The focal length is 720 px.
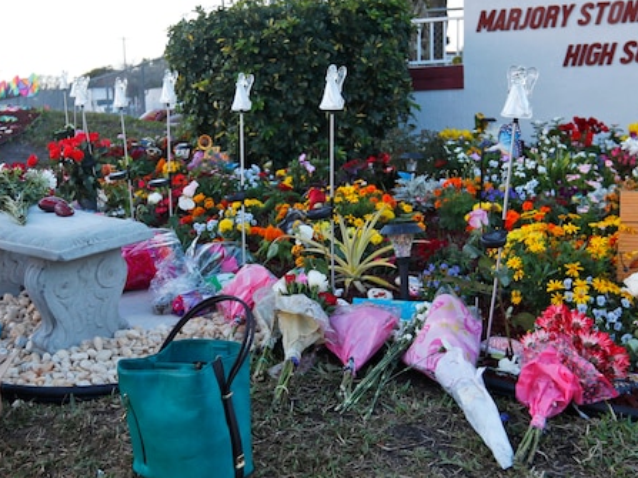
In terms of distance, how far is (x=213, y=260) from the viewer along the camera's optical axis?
3864mm

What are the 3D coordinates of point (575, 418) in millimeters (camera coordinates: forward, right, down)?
(2468, 818, 574)

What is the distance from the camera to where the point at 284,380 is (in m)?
2.60

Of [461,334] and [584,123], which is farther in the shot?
[584,123]

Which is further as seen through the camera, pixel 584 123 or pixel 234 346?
pixel 584 123

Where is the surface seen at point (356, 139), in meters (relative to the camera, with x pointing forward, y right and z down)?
(5.86, 0.29, -0.81)

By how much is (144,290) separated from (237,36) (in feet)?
8.69

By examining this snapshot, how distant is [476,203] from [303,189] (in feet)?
3.98

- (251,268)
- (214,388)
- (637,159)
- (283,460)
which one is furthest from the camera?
(637,159)

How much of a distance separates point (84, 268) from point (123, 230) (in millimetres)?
248

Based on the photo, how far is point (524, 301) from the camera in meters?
3.15

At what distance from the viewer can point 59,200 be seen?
331cm

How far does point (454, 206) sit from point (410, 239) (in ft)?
3.77

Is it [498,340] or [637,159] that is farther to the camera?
[637,159]

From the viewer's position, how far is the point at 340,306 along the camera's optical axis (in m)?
3.02

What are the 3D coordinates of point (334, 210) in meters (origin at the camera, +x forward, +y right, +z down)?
(4.09, 0.08, -0.16)

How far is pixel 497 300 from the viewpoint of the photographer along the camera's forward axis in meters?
3.22

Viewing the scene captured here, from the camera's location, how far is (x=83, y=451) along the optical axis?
88.3 inches

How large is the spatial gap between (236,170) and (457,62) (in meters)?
3.53

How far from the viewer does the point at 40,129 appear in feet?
32.0

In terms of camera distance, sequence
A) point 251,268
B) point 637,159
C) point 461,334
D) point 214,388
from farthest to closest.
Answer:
point 637,159
point 251,268
point 461,334
point 214,388

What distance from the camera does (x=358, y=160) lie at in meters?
5.35

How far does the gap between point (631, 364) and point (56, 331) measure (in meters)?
2.22
